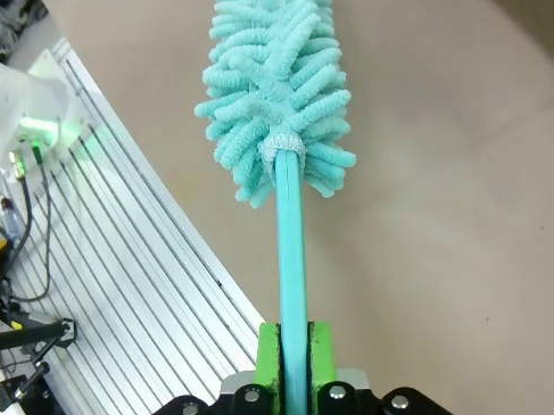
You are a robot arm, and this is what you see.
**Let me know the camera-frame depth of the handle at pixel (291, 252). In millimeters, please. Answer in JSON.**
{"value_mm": 147}

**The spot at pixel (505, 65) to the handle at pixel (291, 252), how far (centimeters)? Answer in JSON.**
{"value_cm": 33.4}

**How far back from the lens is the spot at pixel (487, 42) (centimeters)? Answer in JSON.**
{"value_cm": 35.4}

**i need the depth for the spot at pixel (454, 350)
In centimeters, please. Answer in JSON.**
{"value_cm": 35.1}

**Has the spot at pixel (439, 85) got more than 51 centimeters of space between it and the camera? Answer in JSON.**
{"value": false}

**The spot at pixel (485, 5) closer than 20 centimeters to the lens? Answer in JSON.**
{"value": false}

